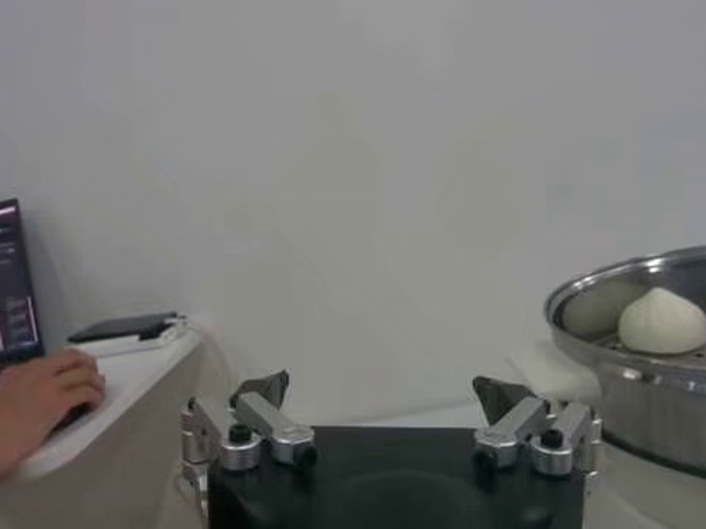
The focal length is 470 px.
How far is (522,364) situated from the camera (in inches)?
15.10

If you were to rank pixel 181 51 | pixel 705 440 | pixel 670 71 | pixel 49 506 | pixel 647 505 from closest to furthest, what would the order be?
pixel 705 440
pixel 647 505
pixel 670 71
pixel 181 51
pixel 49 506

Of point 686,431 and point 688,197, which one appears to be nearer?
point 686,431

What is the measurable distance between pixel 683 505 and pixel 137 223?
2.396 feet

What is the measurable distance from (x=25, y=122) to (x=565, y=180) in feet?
2.634

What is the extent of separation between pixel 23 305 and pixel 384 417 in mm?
584

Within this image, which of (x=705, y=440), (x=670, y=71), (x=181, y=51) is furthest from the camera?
(x=181, y=51)

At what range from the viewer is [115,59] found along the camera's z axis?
2.264 ft

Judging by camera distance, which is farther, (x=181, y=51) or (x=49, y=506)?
(x=49, y=506)

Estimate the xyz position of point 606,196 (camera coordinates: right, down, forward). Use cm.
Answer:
(34.7, -9.3, 63.6)

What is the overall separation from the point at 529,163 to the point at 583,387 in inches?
15.28

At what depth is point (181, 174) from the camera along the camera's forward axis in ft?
2.324

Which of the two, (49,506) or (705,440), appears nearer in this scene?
(705,440)

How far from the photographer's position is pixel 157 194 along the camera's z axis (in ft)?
2.357

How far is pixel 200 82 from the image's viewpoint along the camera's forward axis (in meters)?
0.681

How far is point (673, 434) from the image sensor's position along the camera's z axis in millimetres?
291

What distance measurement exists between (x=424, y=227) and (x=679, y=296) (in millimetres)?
323

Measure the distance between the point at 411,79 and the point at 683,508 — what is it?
0.552m

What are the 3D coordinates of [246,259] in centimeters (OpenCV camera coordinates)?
(-16.0, -0.7, 71.7)

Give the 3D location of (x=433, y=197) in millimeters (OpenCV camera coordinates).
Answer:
(114, -94, 668)

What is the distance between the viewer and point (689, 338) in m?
0.434

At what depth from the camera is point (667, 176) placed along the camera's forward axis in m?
0.619

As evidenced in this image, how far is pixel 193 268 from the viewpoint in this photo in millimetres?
731
